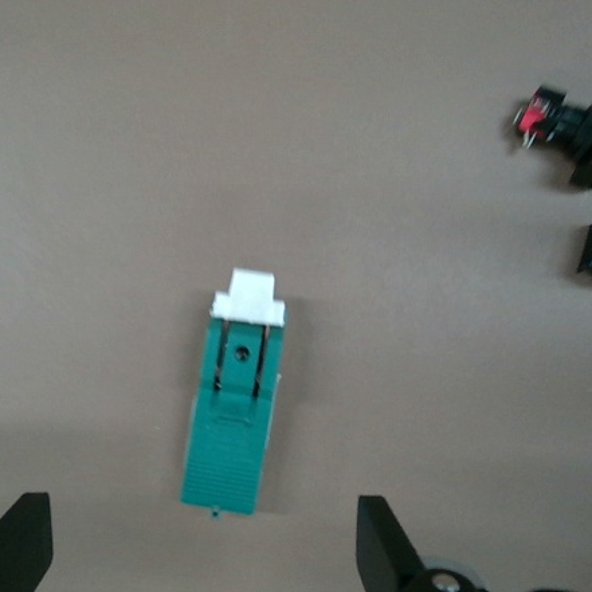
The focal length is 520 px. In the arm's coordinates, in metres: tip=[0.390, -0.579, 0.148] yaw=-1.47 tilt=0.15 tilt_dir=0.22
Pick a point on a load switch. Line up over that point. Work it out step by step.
Load switch: pixel (240, 403)
Where the gripper would land: (223, 452)
Offset right in the picture ≈ 0.011 m
Offset up in the picture ≈ 0.027 m
Picture right, in the arm's axes = (cos(yaw), sin(yaw)) = (cos(-1.47), sin(-1.47)) = (0.101, -0.995)
Picture up, in the arm's axes = (-sin(yaw), cos(yaw)) = (0.995, 0.101)
Move = offset right * picture right + offset up * picture up = 0.011 * (0.101, -0.995) + 0.027 * (0.995, 0.101) = (0.028, -0.008) m
Target = tip + move = (0.390, -0.579) + (0.028, -0.008) = (0.418, -0.587) m
Length of the move = sqrt(0.028^2 + (-0.008)^2) = 0.029 m
Lined up before the move (within 0.02 m)? 0.029 >= 0.02, so no
